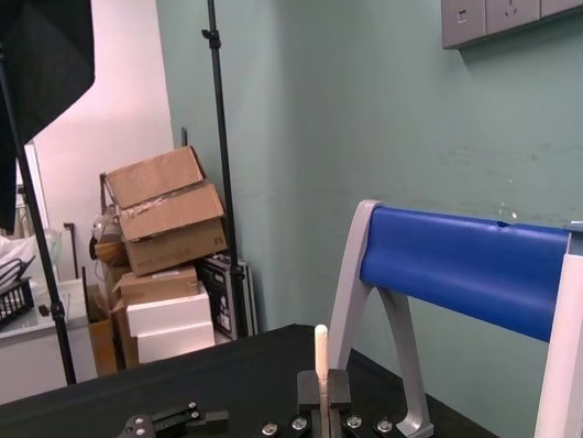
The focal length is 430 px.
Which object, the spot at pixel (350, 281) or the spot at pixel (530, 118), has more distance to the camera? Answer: The spot at pixel (530, 118).
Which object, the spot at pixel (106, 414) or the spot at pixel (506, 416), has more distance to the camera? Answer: The spot at pixel (506, 416).
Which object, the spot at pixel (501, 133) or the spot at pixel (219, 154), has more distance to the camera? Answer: The spot at pixel (219, 154).
